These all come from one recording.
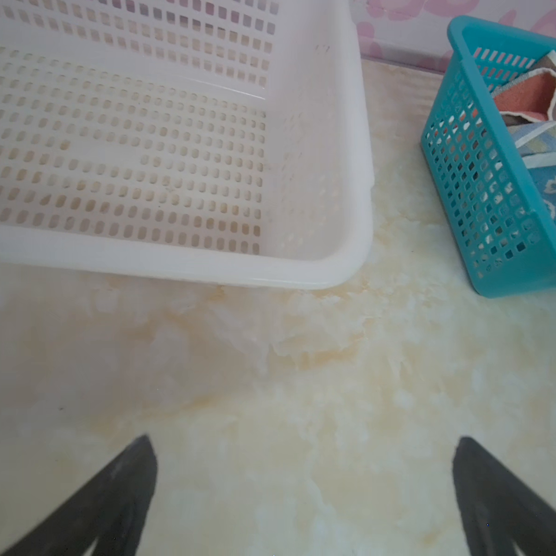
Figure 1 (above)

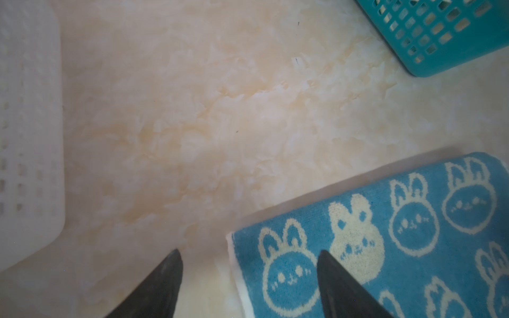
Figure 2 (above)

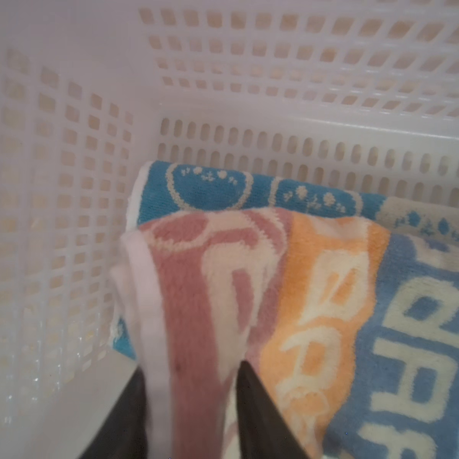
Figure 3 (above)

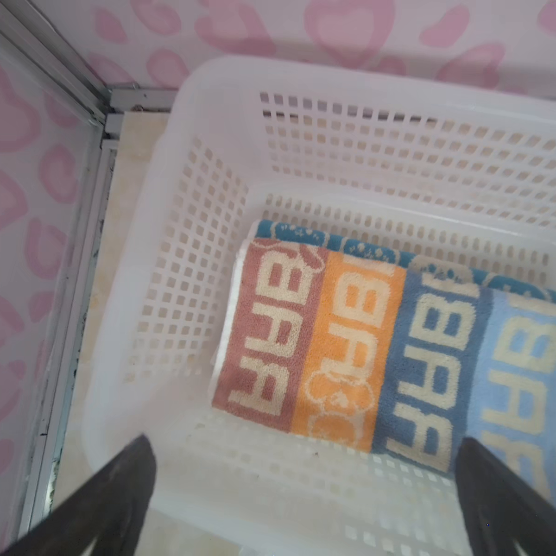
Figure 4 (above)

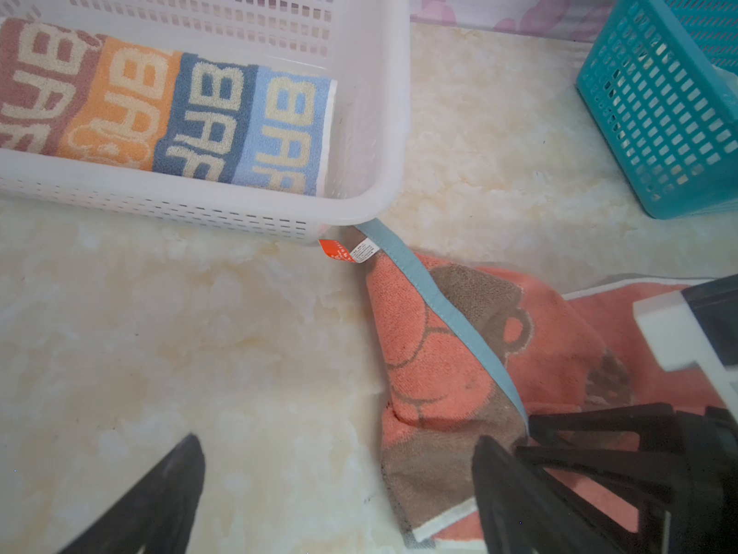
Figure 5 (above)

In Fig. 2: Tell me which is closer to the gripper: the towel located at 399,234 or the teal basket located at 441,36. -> The towel
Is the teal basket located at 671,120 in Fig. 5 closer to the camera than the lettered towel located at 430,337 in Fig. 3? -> Nope
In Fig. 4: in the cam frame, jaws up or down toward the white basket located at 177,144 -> Up
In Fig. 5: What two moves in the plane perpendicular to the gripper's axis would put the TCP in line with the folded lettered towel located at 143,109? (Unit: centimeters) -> Left: 14.7 centimeters; up: 8.7 centimeters
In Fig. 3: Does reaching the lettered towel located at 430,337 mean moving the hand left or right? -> Right
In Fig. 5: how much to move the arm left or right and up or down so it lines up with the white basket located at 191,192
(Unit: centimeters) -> Left: 6.8 centimeters; up: 5.4 centimeters
